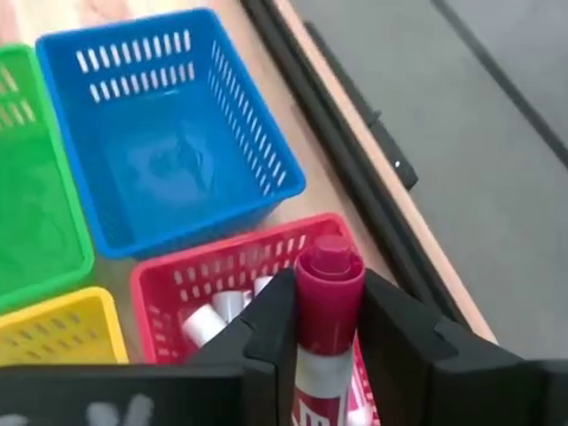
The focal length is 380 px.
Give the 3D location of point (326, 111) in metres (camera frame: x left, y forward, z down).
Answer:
(-0.032, 0.295, -0.078)

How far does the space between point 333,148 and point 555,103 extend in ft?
6.00

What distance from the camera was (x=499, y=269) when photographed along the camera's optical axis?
1.26m

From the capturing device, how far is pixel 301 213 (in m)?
0.27

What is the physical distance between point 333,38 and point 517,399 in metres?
1.75

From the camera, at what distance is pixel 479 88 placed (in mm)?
1614

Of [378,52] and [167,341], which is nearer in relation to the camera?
[167,341]

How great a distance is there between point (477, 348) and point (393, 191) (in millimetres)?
227

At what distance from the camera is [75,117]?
262 millimetres

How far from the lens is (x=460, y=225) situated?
1311 mm

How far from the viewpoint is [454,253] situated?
4.142 ft

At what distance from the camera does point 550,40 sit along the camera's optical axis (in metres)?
1.83

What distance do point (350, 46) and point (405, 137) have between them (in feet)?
1.57

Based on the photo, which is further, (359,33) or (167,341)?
(359,33)

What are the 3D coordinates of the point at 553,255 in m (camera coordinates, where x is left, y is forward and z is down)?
(-0.939, 1.318, 0.147)

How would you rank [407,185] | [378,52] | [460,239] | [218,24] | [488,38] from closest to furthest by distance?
[218,24] → [407,185] → [460,239] → [378,52] → [488,38]

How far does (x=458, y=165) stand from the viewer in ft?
4.67
